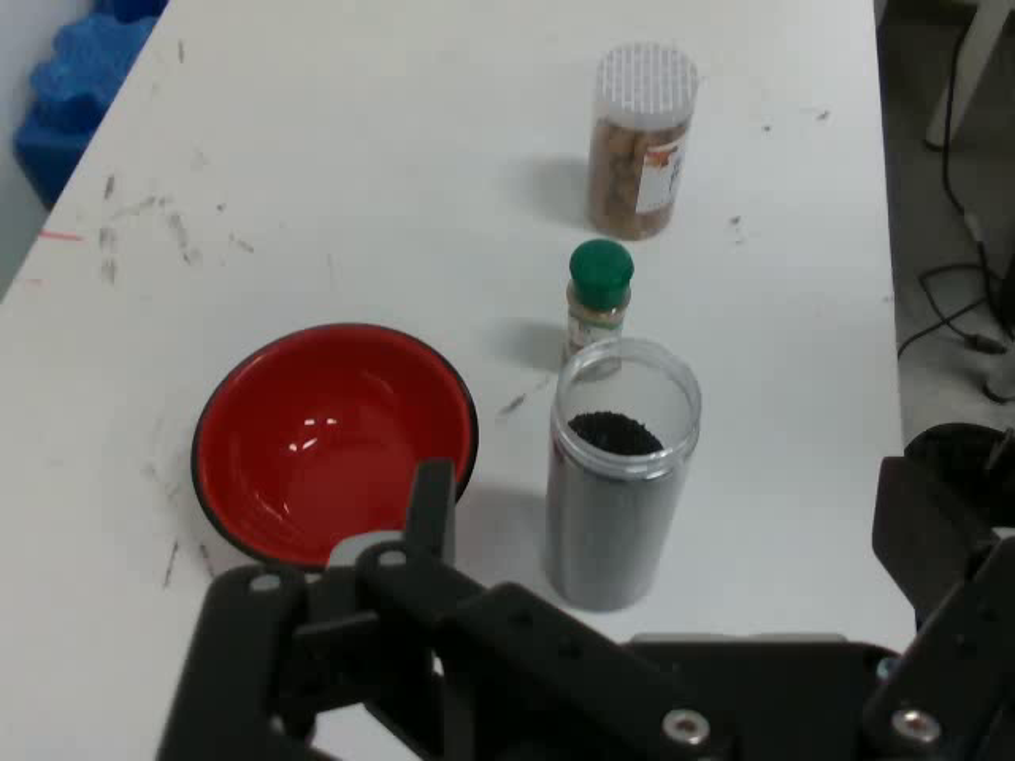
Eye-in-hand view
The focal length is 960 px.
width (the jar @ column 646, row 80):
6.0 cm
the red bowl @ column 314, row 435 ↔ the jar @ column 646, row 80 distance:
29.8 cm
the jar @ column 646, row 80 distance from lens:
59.2 cm
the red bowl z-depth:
58.6 cm
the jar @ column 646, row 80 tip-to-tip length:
12.9 cm
